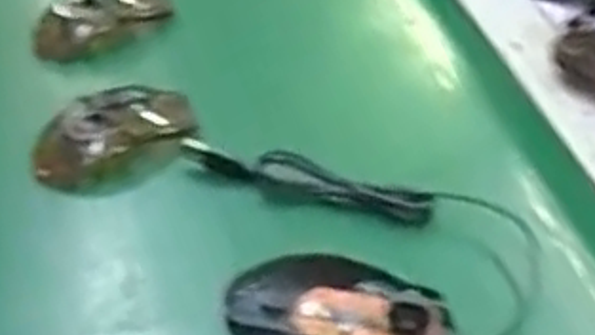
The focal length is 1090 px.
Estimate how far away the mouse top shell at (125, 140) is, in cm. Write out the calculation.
Endpoints: (31, 165), (194, 111)
True size ~ 10.5 cm
Size in the image = sqrt((194 - 31)**2 + (165 - 111)**2) = 172 px
Depth = focal length * true size / size in the image = 1090 * 10.5 / 172 = 66.5 cm
